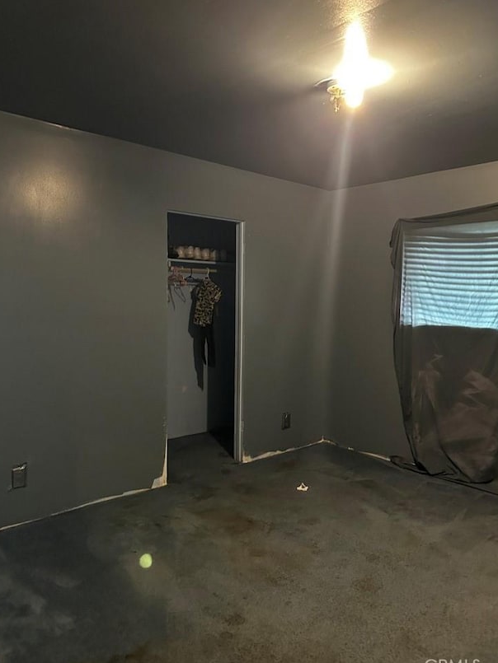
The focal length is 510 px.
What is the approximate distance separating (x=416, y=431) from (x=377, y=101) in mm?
2530

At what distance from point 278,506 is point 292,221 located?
230 centimetres

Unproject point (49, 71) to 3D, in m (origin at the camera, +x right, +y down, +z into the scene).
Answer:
(-0.86, -1.13, 2.21)

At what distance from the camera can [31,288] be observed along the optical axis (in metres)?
2.98

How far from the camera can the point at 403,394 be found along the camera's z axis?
407 centimetres

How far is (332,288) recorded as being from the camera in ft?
15.2

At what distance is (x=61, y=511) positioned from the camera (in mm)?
3172

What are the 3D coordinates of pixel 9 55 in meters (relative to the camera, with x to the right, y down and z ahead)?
(-0.97, -1.12, 2.07)

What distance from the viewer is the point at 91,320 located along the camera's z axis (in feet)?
10.6

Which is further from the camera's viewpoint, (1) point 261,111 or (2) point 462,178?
(2) point 462,178

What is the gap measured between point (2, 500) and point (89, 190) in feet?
6.20

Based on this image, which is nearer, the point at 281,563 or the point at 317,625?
the point at 317,625

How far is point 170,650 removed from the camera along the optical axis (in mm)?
2004

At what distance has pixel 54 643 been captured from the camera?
2.04 meters

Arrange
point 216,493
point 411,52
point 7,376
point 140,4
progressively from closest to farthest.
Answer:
point 140,4 < point 411,52 < point 7,376 < point 216,493

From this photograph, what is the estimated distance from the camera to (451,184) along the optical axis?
12.3 ft

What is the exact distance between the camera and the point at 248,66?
2.10 metres

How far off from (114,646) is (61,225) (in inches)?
87.2

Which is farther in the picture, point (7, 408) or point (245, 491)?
point (245, 491)

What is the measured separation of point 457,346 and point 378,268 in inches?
37.6

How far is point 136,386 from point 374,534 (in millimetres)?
1759

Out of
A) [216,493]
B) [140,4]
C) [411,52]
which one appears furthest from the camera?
[216,493]

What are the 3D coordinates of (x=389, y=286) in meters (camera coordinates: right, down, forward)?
(1.16, -0.37, 4.21)
